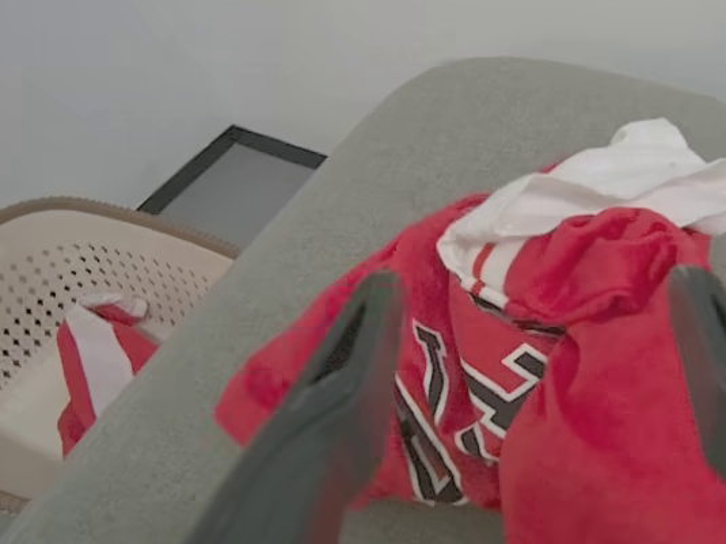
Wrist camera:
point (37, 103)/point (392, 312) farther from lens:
point (37, 103)
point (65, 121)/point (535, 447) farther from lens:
point (65, 121)
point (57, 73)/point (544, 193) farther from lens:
point (57, 73)
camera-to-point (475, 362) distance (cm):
21
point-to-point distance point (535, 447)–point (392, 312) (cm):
10
